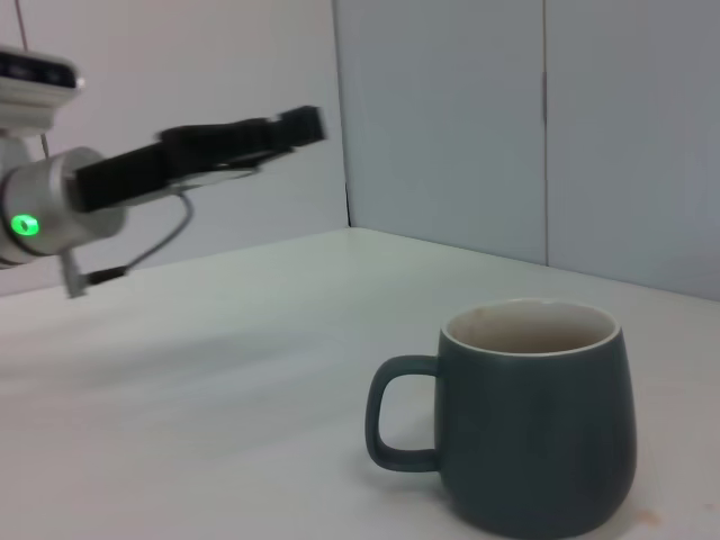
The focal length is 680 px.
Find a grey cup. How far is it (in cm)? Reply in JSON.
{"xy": [538, 423], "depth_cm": 29.0}
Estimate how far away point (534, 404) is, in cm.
28.8
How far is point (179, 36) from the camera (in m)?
0.89
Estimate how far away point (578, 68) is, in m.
0.66
